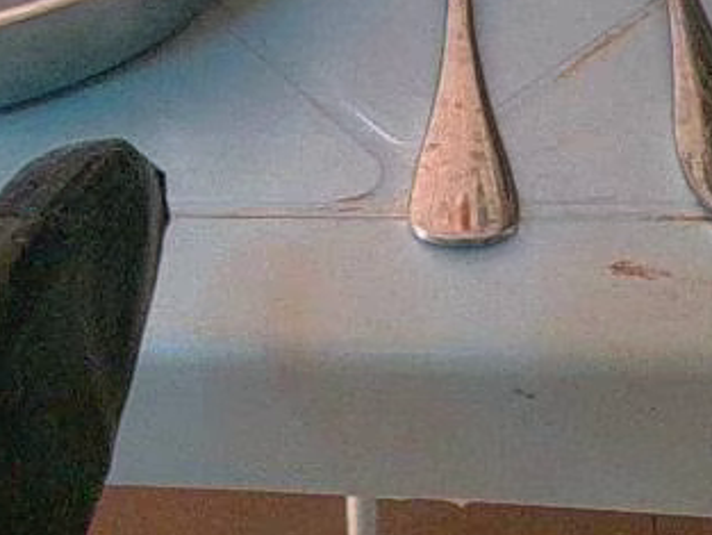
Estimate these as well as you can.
How far is the spot at [217, 413] to the spot at [558, 456], in m? Answer in JSON.
Answer:
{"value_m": 0.052}
distance camera the spot at [558, 456]
Measure in m. Answer in JSON.
Answer:
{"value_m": 0.140}
What distance separates the spot at [453, 42] from the camera, in m? Answer in JSON.
Answer:
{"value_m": 0.195}
